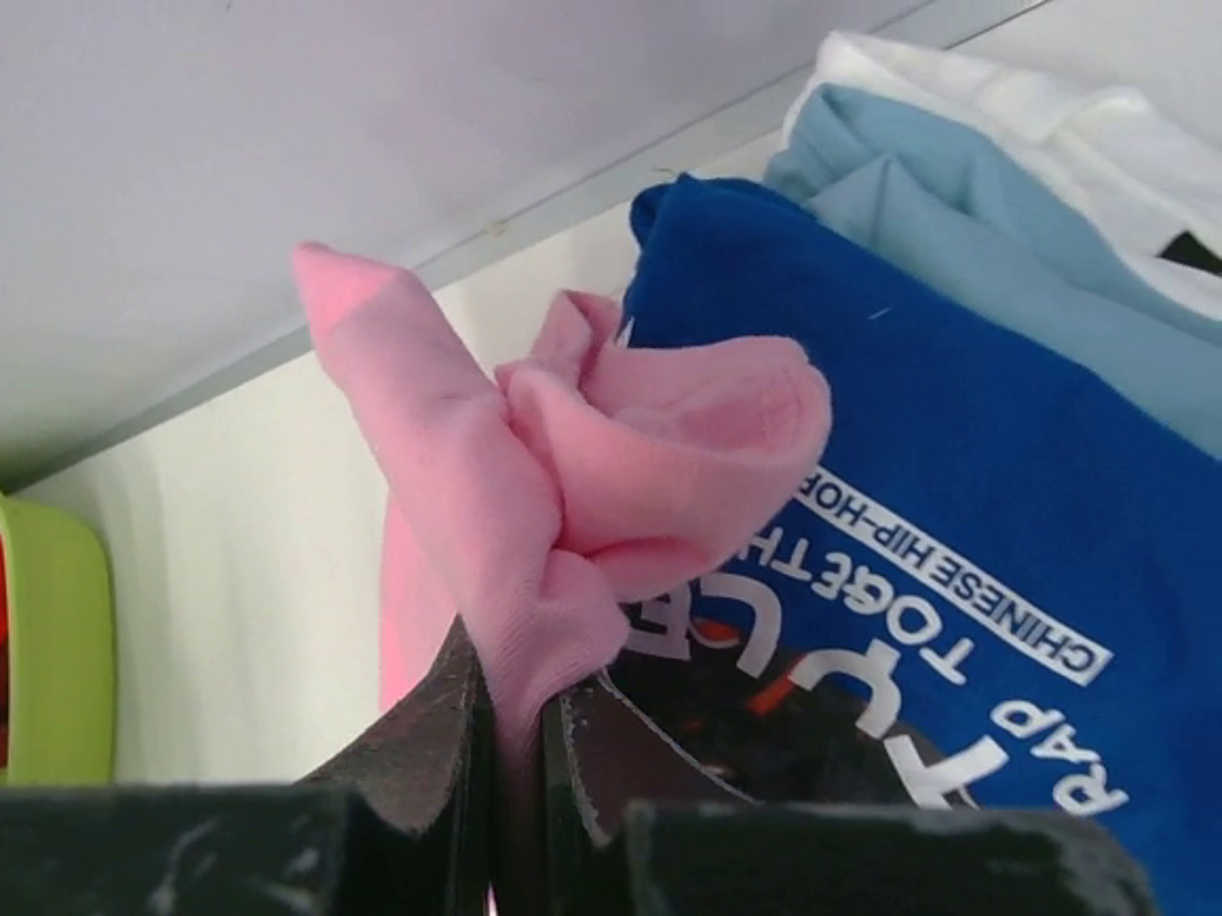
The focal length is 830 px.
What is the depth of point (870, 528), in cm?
23.4
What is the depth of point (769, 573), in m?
0.248
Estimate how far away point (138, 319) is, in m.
0.452
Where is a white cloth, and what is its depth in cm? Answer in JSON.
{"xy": [1098, 146], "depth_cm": 26.4}
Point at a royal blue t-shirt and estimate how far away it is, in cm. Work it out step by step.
Position in the image: (995, 560)
Edges: (862, 698), (1086, 371)
Size in pixels = √((1086 − 862)² + (698 − 371)²) = 396 px
True size ≈ 10.6 cm
Distance = focal length × true size / size in pixels = 830 × 10.6 / 396 = 22.2 cm
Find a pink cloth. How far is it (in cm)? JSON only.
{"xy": [573, 486], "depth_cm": 12.6}
